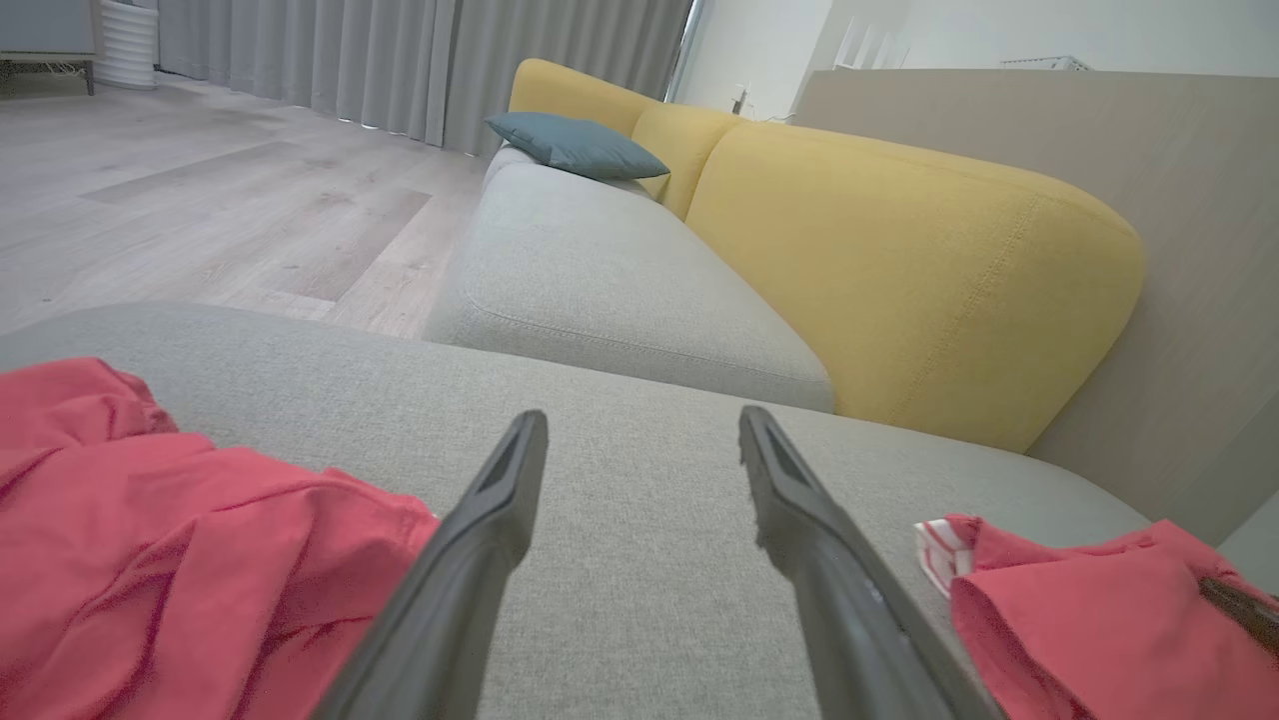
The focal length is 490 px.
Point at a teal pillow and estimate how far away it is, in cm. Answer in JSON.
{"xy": [574, 145], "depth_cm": 150.6}
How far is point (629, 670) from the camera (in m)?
0.19
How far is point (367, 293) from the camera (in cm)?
117.7
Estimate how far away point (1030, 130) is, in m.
0.87
